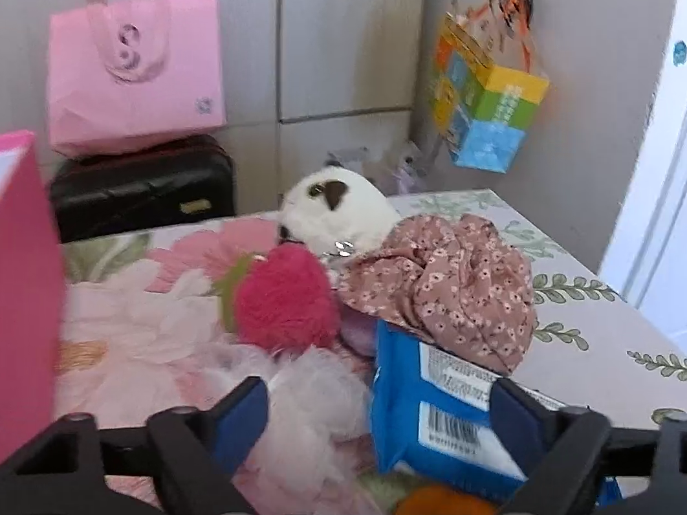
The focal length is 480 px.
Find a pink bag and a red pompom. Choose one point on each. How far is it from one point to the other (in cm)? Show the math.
Pink bag: at (133, 68), depth: about 68.9 cm
Red pompom: at (288, 307), depth: about 22.5 cm
Difference across the image: about 51.5 cm
Depth difference = 68.9 - 22.5 = 46.4 cm
Straight-line distance = sqrt(difference across the image^2 + depth difference^2) = sqrt(51.5^2 + 46.4^2) = 69.3 cm
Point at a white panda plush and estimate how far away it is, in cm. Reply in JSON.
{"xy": [334, 205], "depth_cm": 28.4}
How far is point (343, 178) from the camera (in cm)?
29.5
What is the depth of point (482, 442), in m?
0.178
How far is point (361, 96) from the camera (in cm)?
106.8
